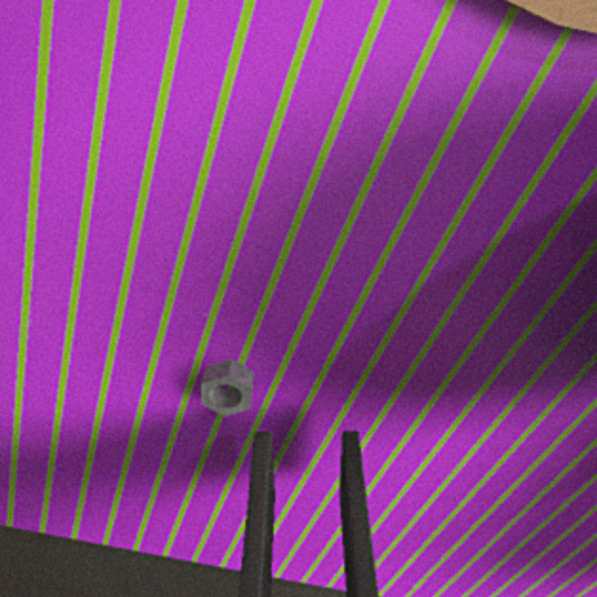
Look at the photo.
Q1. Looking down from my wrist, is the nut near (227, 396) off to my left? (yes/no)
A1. yes

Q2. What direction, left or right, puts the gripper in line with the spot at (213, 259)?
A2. left

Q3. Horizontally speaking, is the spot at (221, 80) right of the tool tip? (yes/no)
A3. no

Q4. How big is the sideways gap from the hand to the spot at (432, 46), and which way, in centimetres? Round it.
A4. 2 right

